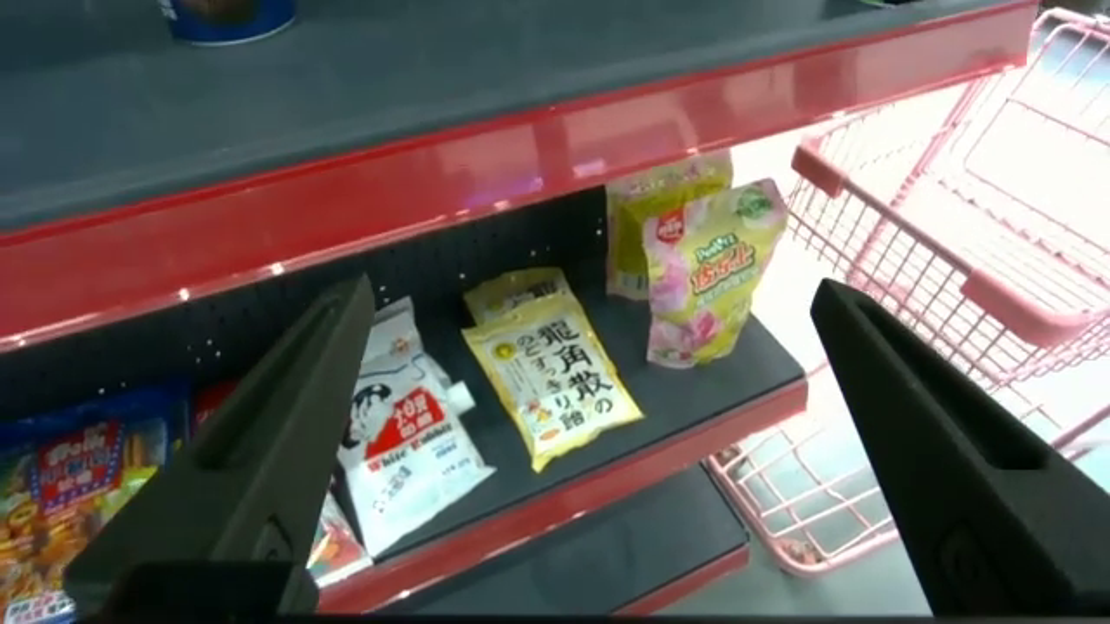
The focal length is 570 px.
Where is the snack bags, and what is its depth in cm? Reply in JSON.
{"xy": [552, 390], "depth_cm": 61.2}
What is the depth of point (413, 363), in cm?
60.6
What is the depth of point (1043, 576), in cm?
6.7
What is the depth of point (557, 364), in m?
0.63
